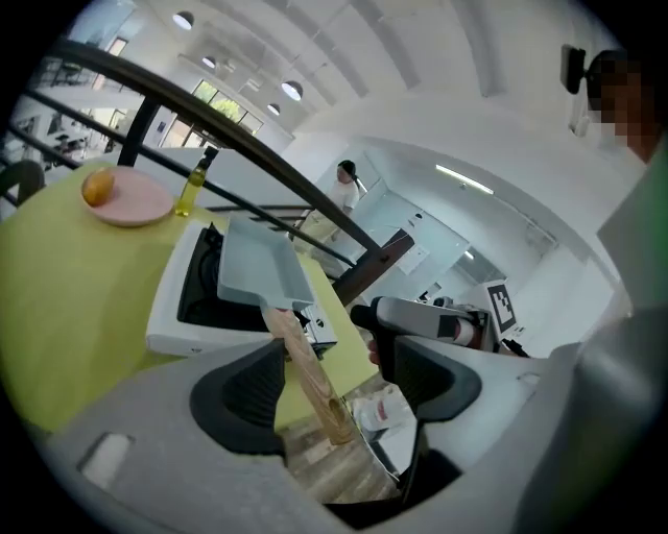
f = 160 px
| nearer item, the point at (200,231) vs the point at (376,224) | the point at (200,231) |
| nearer item, the point at (412,203) vs the point at (458,204) | the point at (458,204) |
| nearer item, the point at (368,285) vs the point at (259,183) | the point at (368,285) |
| direct distance the point at (412,203)–the point at (200,231) | 4.12 m |
